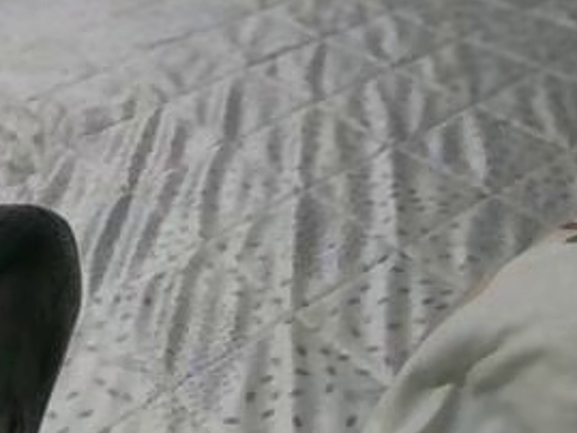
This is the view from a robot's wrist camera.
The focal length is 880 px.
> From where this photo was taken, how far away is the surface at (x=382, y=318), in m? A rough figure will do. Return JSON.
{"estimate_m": 0.56}
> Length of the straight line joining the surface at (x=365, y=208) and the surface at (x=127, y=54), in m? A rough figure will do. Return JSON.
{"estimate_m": 0.35}
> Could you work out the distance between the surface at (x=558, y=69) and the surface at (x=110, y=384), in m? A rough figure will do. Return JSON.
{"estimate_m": 0.51}
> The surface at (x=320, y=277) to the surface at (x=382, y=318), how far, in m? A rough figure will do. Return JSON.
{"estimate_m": 0.06}
